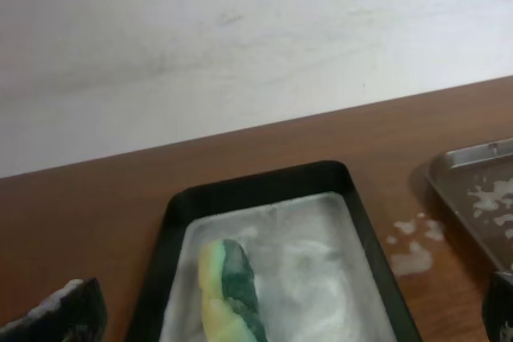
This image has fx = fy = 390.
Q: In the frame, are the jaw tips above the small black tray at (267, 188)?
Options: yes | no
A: no
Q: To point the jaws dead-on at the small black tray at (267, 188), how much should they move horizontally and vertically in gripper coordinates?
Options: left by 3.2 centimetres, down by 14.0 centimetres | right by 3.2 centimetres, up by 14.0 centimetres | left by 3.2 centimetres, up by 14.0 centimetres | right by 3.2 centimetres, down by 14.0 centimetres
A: left by 3.2 centimetres, down by 14.0 centimetres
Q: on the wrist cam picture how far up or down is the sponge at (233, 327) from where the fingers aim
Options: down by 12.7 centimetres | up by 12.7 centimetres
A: down by 12.7 centimetres
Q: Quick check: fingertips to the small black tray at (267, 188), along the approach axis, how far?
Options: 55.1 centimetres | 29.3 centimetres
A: 29.3 centimetres
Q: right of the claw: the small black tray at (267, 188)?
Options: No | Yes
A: No
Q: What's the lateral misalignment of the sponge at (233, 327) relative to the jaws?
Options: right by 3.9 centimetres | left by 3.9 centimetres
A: left by 3.9 centimetres
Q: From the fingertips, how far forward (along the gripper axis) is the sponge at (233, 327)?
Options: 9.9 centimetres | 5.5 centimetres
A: 9.9 centimetres
